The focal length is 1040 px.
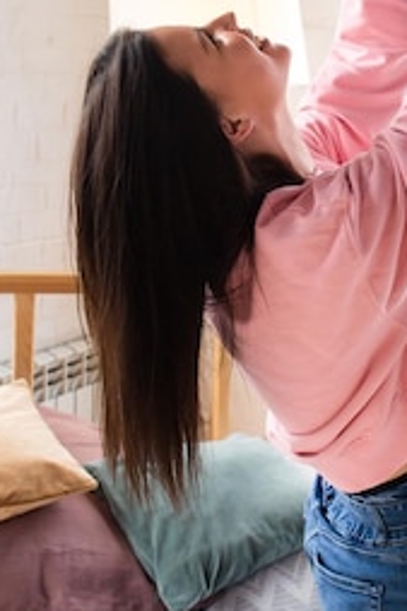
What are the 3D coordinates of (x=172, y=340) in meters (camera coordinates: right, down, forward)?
(-0.03, 0.03, 0.92)

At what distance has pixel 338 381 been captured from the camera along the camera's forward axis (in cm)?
90

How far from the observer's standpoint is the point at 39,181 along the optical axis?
2.47 m

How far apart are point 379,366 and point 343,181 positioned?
0.17 m

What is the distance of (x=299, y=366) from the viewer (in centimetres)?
92

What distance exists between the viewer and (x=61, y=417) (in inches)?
76.3

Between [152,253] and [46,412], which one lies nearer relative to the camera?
[152,253]

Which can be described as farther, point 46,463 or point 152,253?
point 46,463

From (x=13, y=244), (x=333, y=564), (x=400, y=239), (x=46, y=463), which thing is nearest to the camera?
(x=400, y=239)

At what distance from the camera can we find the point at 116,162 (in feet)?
2.84

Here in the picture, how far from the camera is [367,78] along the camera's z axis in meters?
1.10

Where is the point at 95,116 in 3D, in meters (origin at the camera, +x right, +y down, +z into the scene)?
(-0.09, -0.16, 0.89)

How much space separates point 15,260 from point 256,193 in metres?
1.61

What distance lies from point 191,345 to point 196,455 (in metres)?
0.13

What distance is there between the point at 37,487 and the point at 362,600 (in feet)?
2.39

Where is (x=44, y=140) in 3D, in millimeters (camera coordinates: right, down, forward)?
(-377, -394, 2463)

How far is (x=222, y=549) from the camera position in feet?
5.39

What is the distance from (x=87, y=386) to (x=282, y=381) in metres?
1.78

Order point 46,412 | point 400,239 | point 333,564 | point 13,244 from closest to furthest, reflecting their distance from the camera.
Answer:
point 400,239, point 333,564, point 46,412, point 13,244

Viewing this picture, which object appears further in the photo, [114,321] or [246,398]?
[246,398]

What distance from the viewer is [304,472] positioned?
6.03ft

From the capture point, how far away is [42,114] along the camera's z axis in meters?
2.45

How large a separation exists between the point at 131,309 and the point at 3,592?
2.60ft
